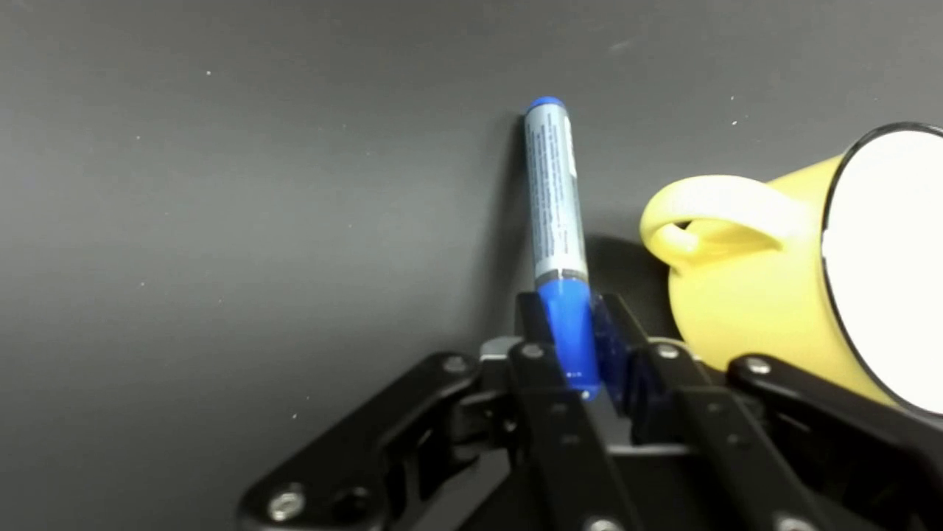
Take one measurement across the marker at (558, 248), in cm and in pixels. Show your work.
Physical size ≈ 1.8 cm
Opposite edges: (533, 252), (584, 246)
Apparent size = √((584 − 533)² + (252 − 246)²) = 51 px
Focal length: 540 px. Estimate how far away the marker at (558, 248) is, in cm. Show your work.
Depth = focal length × physical size ÷ apparent size = 540 × 1.8 ÷ 51 = 19.1 cm
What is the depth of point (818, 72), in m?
0.289
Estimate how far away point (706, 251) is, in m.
0.213
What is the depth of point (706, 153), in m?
0.262
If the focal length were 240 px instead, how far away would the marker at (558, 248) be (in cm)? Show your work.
Depth = focal length × physical size ÷ apparent size = 240 × 1.8 ÷ 51 = 8.5 cm
